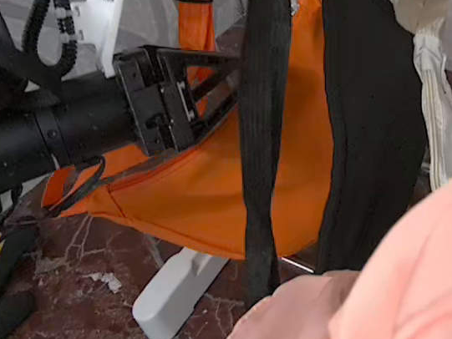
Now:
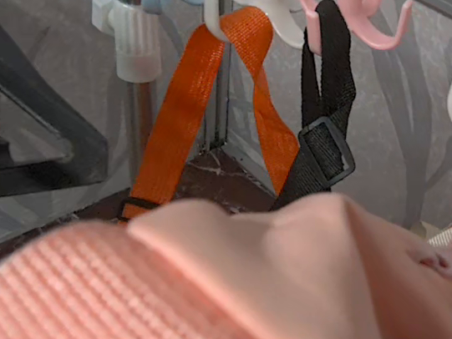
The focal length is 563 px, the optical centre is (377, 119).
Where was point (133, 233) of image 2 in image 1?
moved
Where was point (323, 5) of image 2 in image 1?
out of view
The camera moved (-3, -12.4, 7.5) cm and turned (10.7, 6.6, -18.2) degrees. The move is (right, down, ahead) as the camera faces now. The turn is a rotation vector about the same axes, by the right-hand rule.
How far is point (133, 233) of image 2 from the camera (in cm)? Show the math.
In image 1: it moved, so can't triangulate
Depth by eye ≈ 7.2 cm
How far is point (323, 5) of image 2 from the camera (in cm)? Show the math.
In image 1: out of view, so can't triangulate
Depth by eye ≈ 28.2 cm
